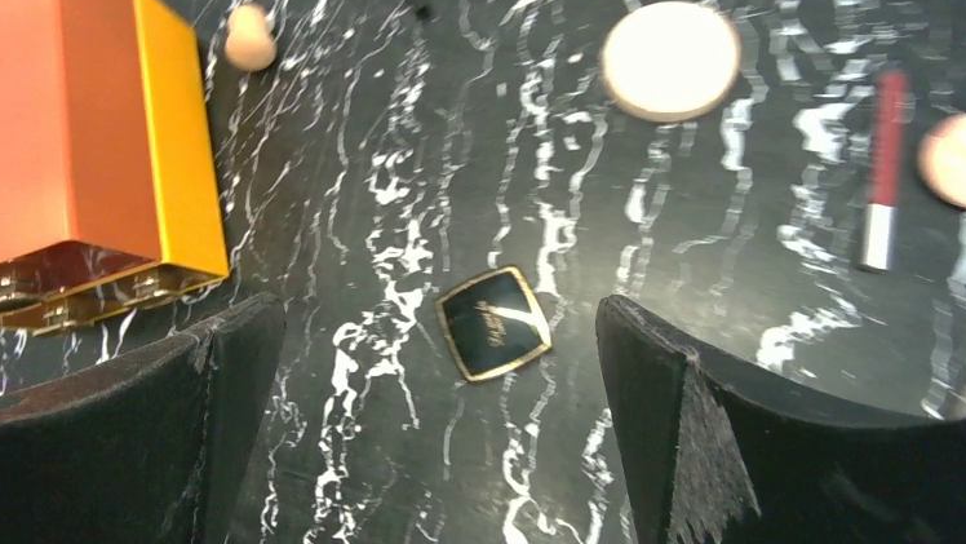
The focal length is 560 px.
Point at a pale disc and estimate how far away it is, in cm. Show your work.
Position in the image: (672, 49)
Edges: (601, 62), (739, 62)
Span in pixels = 739 - 601 = 138 px
Actual span ≈ 9.2 cm
Distance from the camera = focal length · actual span / span in pixels = 560 · 9.2 / 138 = 37.3 cm
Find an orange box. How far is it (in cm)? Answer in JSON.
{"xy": [44, 175], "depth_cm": 31.3}
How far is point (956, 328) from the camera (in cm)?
33.1
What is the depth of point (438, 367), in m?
0.39
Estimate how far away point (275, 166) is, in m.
0.46
